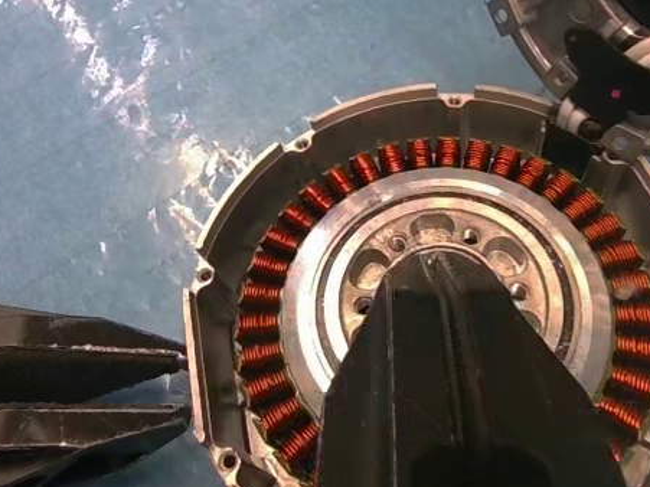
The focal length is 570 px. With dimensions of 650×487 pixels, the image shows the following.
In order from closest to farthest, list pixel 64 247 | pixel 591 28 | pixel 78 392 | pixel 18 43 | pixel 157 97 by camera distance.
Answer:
pixel 591 28
pixel 78 392
pixel 64 247
pixel 157 97
pixel 18 43

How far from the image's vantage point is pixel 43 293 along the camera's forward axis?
0.155 m

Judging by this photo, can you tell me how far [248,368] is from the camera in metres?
0.109

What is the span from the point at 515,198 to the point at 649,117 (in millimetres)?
29

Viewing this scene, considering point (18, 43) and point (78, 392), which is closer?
point (78, 392)

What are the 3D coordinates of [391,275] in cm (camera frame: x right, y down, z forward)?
(1.1, 0.5, 9.4)

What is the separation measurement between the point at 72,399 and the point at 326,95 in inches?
4.14

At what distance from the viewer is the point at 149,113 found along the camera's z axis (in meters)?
0.179

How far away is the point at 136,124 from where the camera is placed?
0.177 m

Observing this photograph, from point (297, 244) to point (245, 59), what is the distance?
0.089 m

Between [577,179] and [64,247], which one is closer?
[577,179]

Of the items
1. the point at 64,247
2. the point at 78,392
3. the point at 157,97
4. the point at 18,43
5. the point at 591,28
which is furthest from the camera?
the point at 18,43

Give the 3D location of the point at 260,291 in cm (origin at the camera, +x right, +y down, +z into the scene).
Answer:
(-1.3, 1.0, 11.6)

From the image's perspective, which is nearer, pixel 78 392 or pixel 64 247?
pixel 78 392

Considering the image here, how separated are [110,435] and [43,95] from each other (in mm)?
129

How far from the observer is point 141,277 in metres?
0.153

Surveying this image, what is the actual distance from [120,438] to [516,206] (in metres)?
0.087

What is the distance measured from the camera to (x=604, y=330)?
100 mm

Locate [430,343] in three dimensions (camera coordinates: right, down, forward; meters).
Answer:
(0.013, 0.012, 0.069)

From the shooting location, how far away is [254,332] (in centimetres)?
11.2

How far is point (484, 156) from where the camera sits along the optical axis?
12.0cm

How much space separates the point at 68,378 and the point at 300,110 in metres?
0.095

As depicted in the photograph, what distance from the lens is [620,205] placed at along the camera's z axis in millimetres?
113
